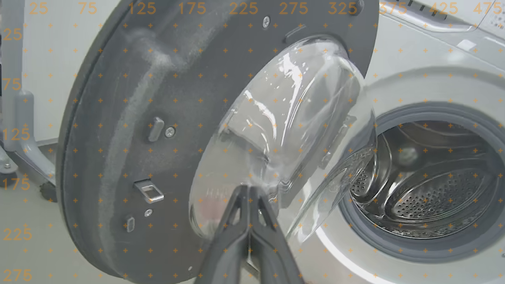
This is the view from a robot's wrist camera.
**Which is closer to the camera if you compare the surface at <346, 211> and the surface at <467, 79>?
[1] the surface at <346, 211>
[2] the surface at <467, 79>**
[2]

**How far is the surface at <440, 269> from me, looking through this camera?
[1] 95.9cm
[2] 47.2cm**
[2]

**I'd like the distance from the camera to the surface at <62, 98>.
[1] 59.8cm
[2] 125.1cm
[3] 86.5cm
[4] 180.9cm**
[1]

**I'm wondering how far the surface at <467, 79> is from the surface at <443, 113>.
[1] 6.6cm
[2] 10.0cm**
[1]

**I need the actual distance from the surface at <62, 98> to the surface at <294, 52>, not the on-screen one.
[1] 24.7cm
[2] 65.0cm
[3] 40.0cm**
[2]

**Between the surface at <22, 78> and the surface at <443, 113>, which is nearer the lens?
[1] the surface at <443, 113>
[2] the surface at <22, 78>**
[1]

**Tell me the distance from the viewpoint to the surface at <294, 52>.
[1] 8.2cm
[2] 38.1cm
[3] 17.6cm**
[3]

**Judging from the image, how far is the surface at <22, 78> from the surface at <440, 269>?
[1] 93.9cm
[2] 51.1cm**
[1]

